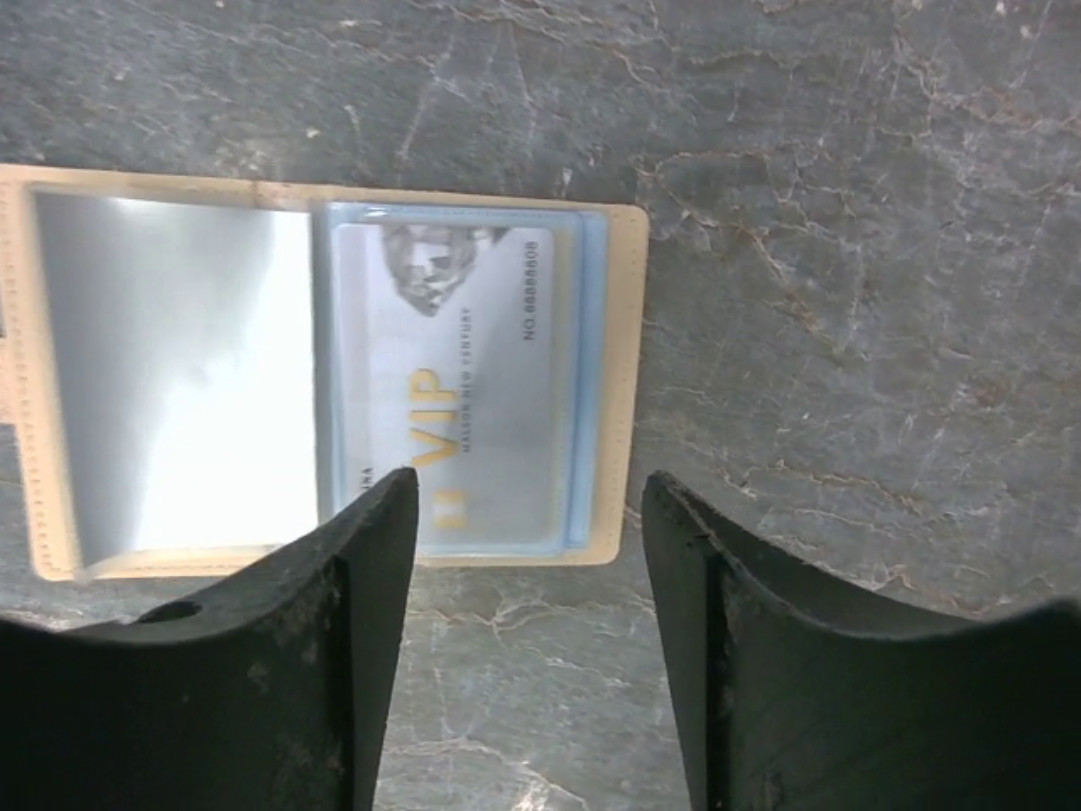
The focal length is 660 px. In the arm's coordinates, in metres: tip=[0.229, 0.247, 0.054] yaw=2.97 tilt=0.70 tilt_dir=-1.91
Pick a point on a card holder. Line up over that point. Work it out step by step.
Card holder: pixel (54, 384)
Spot straight below the gripper: (508, 441)
Gap right in the picture ≈ -0.117 m
Gap up in the picture ≈ 0.020 m
Picture right, in the arm's axes = (cos(yaw), sin(yaw)) = (cos(2.97), sin(2.97)) = (-0.985, 0.171)
Picture up, in the arm's axes = (-sin(yaw), cos(yaw)) = (-0.171, -0.985)
Move = gap right × picture right + gap up × picture up = -0.117 × (-0.985, 0.171) + 0.020 × (-0.171, -0.985) = (0.112, -0.040) m
Goal = tip + move = (0.229, 0.247) + (0.112, -0.040) = (0.341, 0.207) m
Length of the move = √(0.112² + (-0.040)²) = 0.119 m
Already lined up (within 0.02 m)? 0.119 ≥ 0.02, so no
